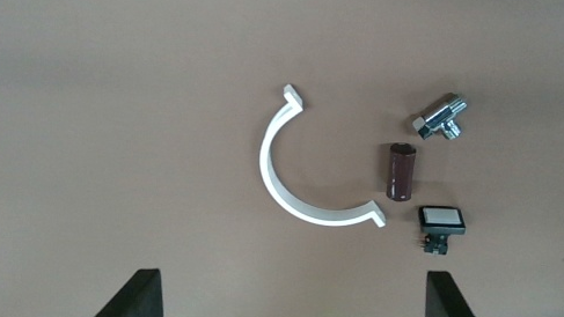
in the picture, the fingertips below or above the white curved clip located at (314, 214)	below
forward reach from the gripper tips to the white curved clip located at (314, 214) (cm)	36.8
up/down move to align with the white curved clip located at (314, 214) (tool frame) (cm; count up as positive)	-7.6
